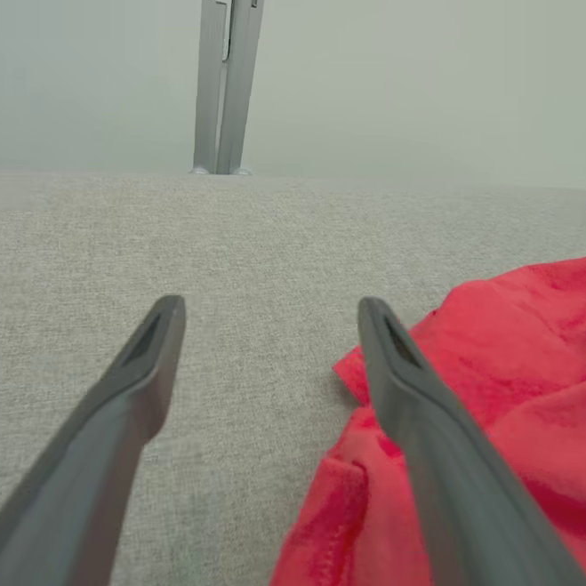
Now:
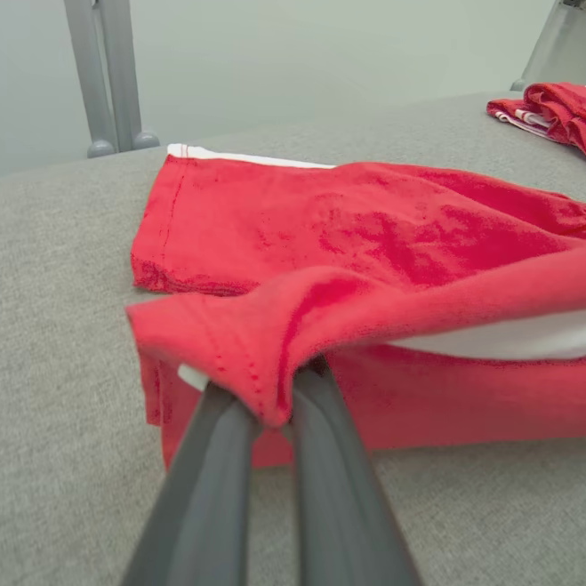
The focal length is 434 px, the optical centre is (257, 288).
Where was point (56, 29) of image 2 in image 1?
[186, 63]
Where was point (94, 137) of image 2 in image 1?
[196, 164]
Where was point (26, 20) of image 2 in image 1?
[162, 50]
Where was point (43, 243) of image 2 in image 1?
[125, 232]
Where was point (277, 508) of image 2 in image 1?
hidden
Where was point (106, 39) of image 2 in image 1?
[227, 79]
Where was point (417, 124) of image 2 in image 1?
[516, 204]
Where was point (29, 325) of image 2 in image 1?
[92, 299]
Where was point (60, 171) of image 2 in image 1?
[158, 178]
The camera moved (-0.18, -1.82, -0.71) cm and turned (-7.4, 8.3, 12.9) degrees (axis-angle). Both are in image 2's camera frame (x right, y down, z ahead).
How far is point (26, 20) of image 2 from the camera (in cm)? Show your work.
In image 1: (162, 50)
Lens distortion: too large to triangulate
Depth ~ 50.2 cm
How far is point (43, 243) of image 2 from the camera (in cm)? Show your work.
In image 1: (125, 232)
Lens distortion: small
Without the rotation = (125, 232) rotated by (7.4, -8.3, -12.9) degrees = (32, 210)
Shift in y = 210 - 243 = -33 px
Pixels from centre = 210 - 288 = -78 px
Depth = (focal length * move down - pixels from centre * move ahead) / shift = (434 * (-1.82) - (-78) * (-0.71)) / (-33) = (-789.88 - 55.38) / (-33) = -845.26 / (-33) = 25.6 cm
